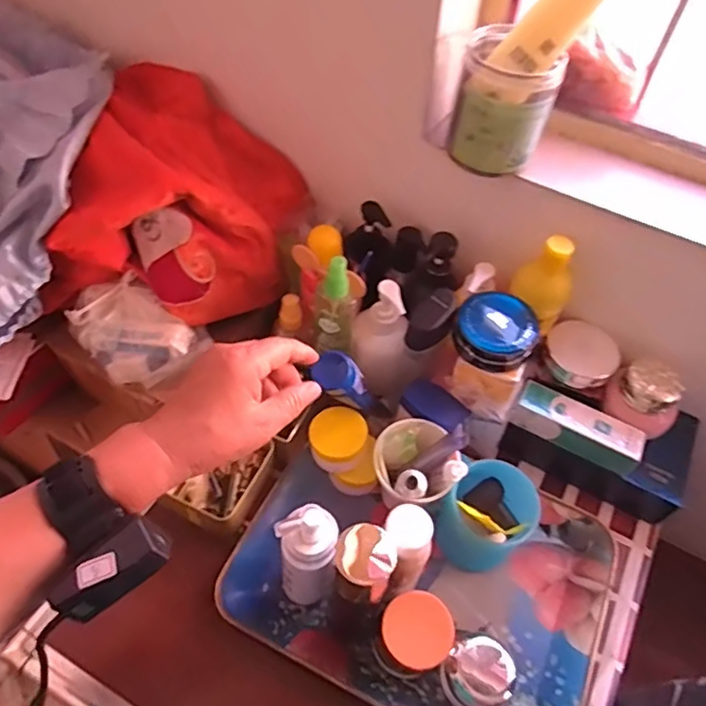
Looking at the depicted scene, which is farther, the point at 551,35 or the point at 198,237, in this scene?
the point at 198,237

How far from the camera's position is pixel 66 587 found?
343mm

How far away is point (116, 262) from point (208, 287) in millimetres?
94

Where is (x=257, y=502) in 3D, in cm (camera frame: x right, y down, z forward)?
(-9.8, 15.2, 59.5)

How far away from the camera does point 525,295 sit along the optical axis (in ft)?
1.850

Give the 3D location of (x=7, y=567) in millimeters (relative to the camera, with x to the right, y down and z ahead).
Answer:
(-203, 126, 342)

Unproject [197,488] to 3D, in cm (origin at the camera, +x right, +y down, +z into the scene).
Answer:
(-15.7, 13.6, 58.7)

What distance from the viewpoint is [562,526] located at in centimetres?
59.4

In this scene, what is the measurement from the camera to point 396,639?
0.463 metres

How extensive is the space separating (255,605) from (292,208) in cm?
40.6

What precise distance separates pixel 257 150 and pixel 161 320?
21.1cm

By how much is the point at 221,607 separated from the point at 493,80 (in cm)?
50.6

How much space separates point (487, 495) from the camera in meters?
0.547

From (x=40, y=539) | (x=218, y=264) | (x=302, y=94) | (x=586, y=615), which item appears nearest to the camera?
(x=40, y=539)

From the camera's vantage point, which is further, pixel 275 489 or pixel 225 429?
pixel 275 489

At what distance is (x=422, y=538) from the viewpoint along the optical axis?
445mm

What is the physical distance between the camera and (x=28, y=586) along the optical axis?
1.147ft

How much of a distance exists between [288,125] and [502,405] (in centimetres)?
66.8

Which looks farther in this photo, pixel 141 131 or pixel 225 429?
pixel 141 131

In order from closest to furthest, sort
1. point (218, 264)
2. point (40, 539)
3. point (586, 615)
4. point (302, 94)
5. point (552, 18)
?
point (40, 539) → point (552, 18) → point (586, 615) → point (218, 264) → point (302, 94)

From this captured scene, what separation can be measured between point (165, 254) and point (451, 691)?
1.602ft

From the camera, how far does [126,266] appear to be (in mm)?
608

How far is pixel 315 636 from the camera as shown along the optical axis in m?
0.524
